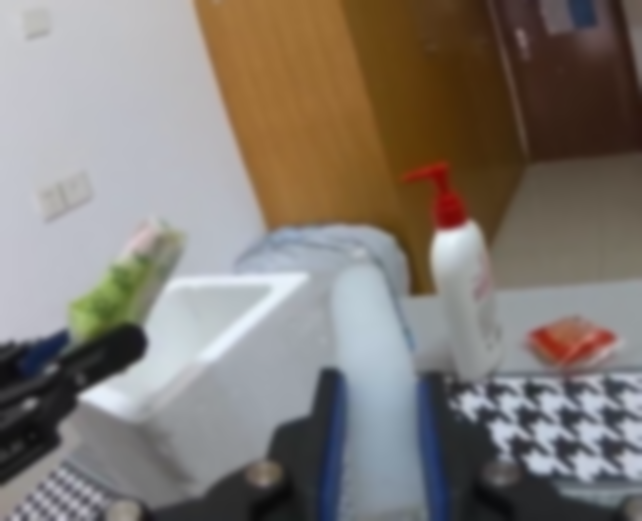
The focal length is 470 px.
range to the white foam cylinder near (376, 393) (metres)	0.117
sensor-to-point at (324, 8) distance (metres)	1.345
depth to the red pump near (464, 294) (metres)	0.377
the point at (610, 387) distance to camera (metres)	0.329
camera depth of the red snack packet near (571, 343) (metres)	0.368
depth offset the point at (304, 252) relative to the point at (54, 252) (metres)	0.446
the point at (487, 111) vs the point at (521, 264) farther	point at (487, 111)
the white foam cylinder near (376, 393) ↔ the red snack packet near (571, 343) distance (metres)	0.328
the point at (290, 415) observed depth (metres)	0.319
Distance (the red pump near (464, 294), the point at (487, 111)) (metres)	2.625
